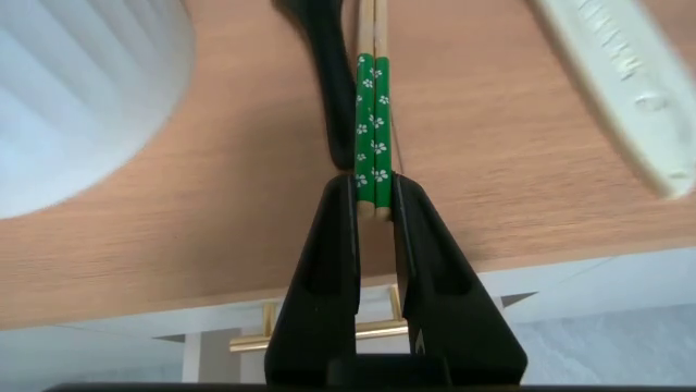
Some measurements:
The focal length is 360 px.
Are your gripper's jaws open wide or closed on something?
They are closed on a pair of chopsticks.
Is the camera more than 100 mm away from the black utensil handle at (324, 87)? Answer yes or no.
yes
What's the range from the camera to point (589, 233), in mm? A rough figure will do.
152
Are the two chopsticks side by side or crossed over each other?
Side by side.
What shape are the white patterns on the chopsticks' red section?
The section is green, with white flowers.
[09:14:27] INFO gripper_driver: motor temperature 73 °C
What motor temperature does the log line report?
The log line reports a motor temperature of 73 °C.
